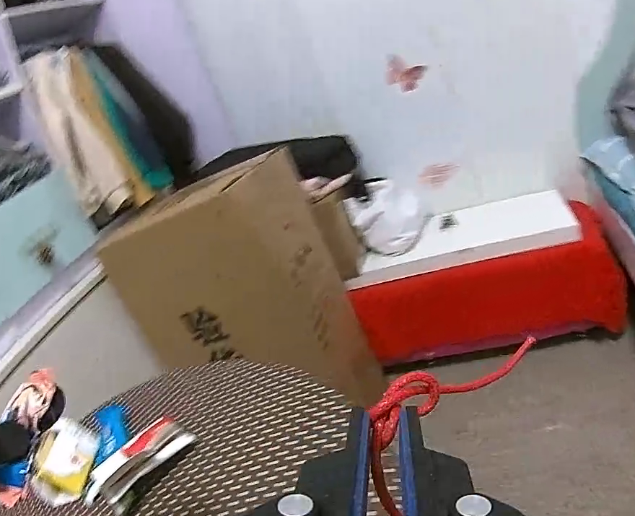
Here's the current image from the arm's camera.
> What's the distance to the spot at pixel (291,319) from the camera position?
(a) 150.5 centimeters
(b) 236.6 centimeters
(c) 95.8 centimeters
c
> Is the spot at pixel (6,234) more than 160 centimeters from where the picture was taken?
(a) Yes
(b) No
b
> What is the depth value of the spot at pixel (330,259)?
(a) 120.3 centimeters
(b) 40.3 centimeters
(c) 207.9 centimeters
(d) 69.6 centimeters
a
> Distance of the spot at pixel (78,94) from the lens?
(a) 513.9 centimeters
(b) 110.0 centimeters
(c) 1110.8 centimeters
(d) 237.7 centimeters
b
> Range to the spot at pixel (211,294)?
(a) 137.5 centimeters
(b) 67.8 centimeters
(c) 96.5 centimeters
c
